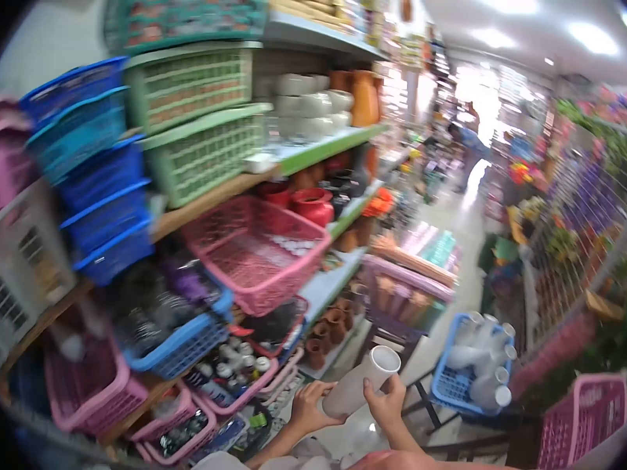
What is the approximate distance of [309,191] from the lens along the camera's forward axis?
0.854m

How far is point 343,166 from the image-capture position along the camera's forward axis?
3.606ft

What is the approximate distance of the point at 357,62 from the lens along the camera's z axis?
101.3cm

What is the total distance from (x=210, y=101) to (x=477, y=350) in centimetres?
111.6

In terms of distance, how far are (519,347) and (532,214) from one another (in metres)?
0.981

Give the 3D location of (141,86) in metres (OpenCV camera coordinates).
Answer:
(-0.264, -0.223, 0.240)

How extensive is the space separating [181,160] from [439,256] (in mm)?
871

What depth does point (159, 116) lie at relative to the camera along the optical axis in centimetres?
29.6

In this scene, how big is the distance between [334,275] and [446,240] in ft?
1.974

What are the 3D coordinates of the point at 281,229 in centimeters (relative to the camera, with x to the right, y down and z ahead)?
(-11.5, -1.9, 86.0)

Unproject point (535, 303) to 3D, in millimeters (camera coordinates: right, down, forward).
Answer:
(1246, 398, 870)

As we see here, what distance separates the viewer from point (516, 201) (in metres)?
1.483

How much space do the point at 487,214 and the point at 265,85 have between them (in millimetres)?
3547

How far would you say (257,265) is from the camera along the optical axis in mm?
756

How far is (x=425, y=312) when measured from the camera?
27.75 inches

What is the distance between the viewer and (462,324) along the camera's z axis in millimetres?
823

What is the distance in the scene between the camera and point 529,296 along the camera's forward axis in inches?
37.57

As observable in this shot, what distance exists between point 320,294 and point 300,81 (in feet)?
3.198
